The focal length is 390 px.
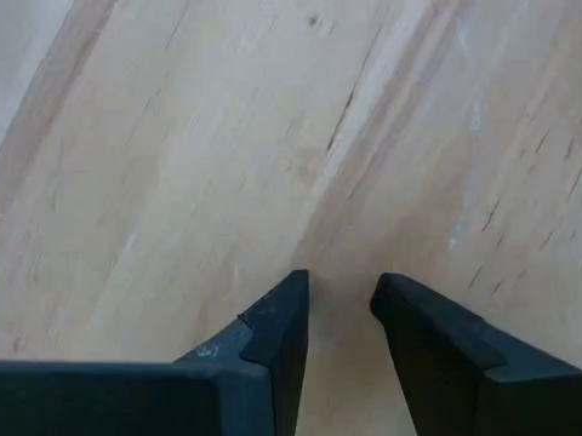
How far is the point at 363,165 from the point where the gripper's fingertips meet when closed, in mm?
35

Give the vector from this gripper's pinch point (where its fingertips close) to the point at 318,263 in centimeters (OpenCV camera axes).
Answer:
(-0.5, -0.7, 0.2)

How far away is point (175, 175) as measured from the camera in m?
0.121

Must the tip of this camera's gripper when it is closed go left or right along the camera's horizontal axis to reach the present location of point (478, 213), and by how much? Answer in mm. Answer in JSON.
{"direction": "right", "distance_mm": 37}

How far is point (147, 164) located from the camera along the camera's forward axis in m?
0.123

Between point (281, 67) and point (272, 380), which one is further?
point (281, 67)

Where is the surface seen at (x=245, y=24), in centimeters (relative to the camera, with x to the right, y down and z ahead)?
(-1.4, -5.9, 12.0)

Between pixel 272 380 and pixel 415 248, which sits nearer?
pixel 272 380

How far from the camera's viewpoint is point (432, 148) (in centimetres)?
10.7

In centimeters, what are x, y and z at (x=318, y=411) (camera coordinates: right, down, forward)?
(0.8, 5.4, 10.8)

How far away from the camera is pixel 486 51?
0.107 meters

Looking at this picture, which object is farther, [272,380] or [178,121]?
[178,121]

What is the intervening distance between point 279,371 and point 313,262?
1.87 inches

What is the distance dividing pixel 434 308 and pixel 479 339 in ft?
0.046

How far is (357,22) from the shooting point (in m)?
0.114

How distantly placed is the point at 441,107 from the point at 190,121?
0.074 m

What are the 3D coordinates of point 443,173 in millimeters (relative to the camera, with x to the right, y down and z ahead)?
(42, -12, 106)

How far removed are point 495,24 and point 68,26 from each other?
0.438ft

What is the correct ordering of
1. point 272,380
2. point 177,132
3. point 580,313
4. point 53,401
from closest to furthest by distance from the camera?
point 53,401, point 272,380, point 580,313, point 177,132

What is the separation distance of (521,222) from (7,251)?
0.156 m

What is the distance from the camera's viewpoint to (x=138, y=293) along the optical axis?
0.394ft

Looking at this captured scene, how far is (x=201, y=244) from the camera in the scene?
4.63 inches

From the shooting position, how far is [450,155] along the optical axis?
0.106m

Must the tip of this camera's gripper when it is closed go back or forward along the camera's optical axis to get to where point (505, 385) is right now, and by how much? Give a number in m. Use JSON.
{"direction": "back", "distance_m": 0.064}

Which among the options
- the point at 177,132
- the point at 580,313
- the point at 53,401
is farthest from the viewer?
the point at 177,132

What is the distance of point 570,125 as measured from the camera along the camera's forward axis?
0.101 m

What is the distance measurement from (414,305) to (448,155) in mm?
47
